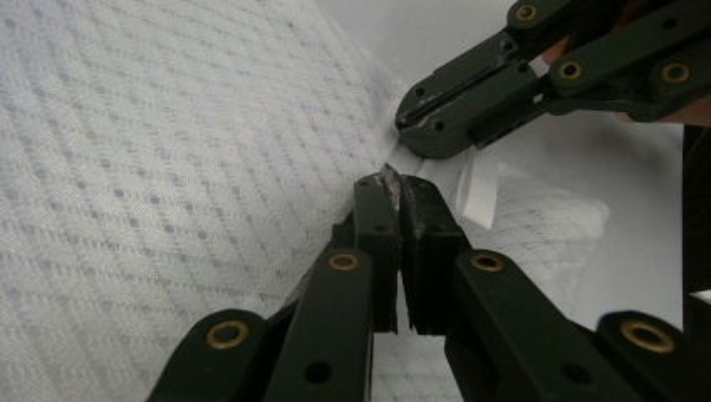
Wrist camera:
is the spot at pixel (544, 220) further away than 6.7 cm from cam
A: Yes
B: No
A

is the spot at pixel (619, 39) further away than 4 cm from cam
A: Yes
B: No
A

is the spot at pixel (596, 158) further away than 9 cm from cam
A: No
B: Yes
B

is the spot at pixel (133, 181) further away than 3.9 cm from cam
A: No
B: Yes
B

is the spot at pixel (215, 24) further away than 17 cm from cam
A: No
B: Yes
A

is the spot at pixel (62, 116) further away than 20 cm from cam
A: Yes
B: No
B

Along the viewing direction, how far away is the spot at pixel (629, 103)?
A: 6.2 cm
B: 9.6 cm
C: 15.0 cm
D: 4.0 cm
B

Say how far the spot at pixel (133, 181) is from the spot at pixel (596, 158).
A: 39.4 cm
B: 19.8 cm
B

